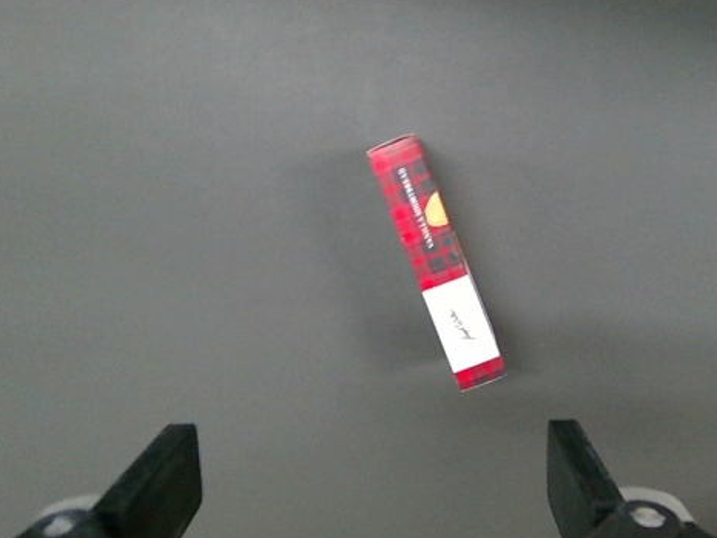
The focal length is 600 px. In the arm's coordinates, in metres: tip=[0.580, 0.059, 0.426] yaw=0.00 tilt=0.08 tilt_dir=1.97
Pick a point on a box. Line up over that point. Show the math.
Box: at (435, 259)
Spot straight below the gripper: (409, 261)
Offset right in the picture: about 0.021 m
Offset up in the picture: about 0.002 m
Picture right, in the arm's axes = (cos(yaw), sin(yaw)) = (cos(0.00), sin(0.00)) = (1.000, 0.000)
Picture up, in the arm's axes = (-sin(yaw), cos(yaw)) = (0.000, 1.000)
Move = offset right * picture right + offset up * picture up = 0.021 * (1.000, 0.000) + 0.002 * (0.000, 1.000) = (0.021, 0.002) m
Target = tip + move = (0.580, 0.059) + (0.021, 0.002) = (0.601, 0.061) m
Length of the move = sqrt(0.021^2 + 0.002^2) = 0.021 m
Lined up already (within 0.02 m)? 0.021 >= 0.02, so no
